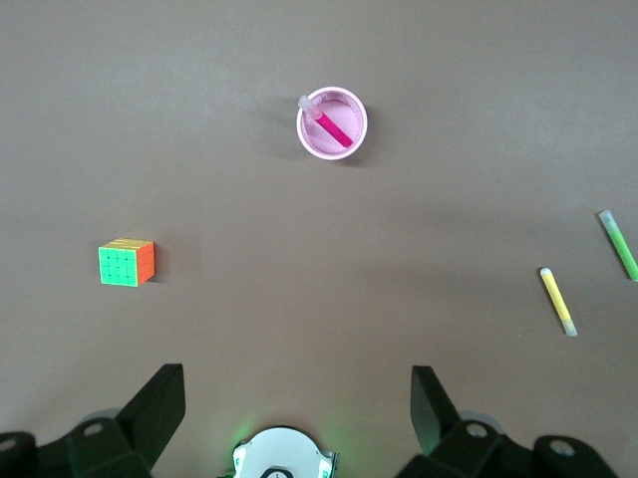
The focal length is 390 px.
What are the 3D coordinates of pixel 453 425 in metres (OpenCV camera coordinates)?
(0.039, 0.054, 0.113)

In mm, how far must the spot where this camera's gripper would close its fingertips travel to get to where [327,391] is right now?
564

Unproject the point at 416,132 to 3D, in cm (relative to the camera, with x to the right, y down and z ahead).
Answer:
(14.0, -16.4, 57.1)

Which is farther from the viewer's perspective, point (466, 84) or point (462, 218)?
point (462, 218)

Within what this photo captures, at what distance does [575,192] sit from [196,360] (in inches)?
26.82

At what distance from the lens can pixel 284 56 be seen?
1.815 feet

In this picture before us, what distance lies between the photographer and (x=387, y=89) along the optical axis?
1.829 feet

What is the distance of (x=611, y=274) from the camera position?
2.004 feet

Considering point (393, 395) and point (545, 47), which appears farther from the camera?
point (393, 395)

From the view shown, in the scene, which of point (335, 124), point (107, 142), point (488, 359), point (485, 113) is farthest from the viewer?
point (488, 359)

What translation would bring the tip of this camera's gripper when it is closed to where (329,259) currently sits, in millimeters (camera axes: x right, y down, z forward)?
(22, -36, 463)

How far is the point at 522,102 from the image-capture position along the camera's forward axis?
55.3 cm

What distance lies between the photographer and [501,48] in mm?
537

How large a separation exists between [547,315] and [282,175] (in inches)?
19.25

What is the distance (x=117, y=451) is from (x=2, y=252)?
29.37 inches

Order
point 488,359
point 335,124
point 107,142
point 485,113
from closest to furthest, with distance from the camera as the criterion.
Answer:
point 335,124
point 485,113
point 107,142
point 488,359

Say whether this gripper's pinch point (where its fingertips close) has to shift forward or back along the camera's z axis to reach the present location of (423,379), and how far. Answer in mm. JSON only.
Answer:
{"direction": "back", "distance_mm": 28}

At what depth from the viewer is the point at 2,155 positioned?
23.99 inches

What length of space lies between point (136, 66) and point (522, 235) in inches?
25.26

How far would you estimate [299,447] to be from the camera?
70.2 cm

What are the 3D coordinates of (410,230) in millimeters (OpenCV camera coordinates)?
(139, -20, 609)

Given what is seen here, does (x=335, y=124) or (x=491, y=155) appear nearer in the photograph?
(x=335, y=124)

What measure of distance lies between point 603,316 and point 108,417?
2.430 ft

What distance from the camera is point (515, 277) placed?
2.033 feet

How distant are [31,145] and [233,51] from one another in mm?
357

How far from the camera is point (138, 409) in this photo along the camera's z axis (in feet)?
0.380

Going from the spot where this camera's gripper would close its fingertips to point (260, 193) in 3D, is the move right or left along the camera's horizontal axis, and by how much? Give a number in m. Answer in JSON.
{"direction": "left", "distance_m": 0.086}
